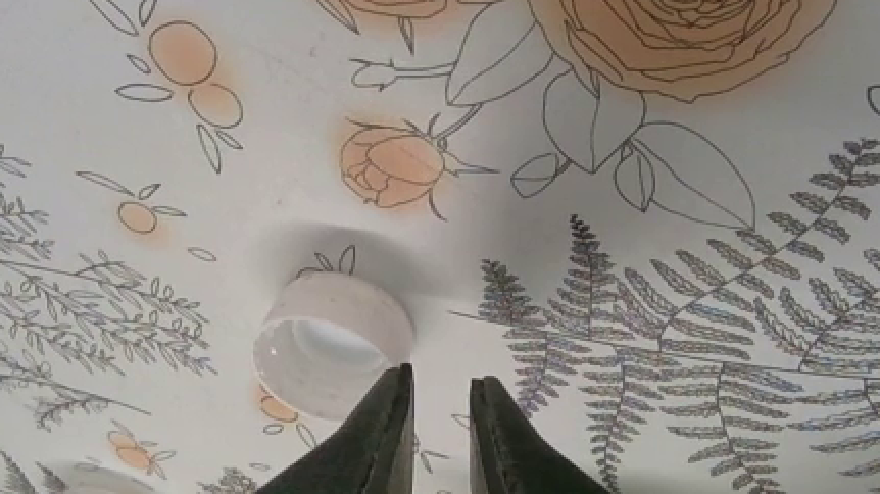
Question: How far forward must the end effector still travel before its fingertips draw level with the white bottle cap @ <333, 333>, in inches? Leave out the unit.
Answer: 0.8

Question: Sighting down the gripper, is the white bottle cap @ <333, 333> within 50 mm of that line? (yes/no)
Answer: yes

